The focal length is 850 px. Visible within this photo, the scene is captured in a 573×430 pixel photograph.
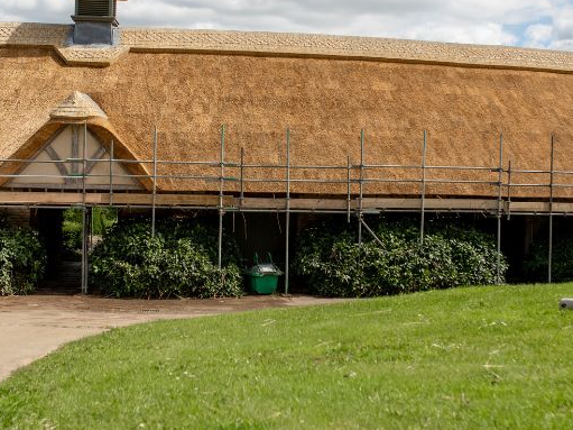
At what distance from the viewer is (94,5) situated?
2212cm

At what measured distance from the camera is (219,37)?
22.5m

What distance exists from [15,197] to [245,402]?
1201cm

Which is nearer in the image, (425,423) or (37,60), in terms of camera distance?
(425,423)

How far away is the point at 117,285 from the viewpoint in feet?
59.6

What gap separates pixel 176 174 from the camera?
1900cm

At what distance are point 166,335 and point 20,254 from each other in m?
6.97

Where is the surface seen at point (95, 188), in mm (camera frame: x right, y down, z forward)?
(-4186, -593, 18677)

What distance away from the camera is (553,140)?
66.4ft

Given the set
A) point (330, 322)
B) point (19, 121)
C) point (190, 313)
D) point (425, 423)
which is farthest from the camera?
point (19, 121)

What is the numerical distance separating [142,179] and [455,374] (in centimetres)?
1174

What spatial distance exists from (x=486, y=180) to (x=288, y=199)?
16.0ft

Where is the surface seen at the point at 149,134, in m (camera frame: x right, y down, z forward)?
(-3.13, -1.85, 19.39)

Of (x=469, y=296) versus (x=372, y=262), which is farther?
(x=372, y=262)

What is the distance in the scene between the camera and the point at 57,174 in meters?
18.5

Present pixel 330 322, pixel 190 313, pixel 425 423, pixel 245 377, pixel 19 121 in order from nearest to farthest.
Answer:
pixel 425 423, pixel 245 377, pixel 330 322, pixel 190 313, pixel 19 121

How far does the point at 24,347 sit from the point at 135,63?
35.9 ft

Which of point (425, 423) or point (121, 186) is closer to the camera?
point (425, 423)

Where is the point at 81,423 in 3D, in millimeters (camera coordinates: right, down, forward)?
(-1721, 1747, 7218)

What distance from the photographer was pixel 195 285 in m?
18.3

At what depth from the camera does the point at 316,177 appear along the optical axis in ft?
63.7

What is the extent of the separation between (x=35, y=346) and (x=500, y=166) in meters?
11.4

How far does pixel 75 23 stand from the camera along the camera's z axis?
72.2 feet
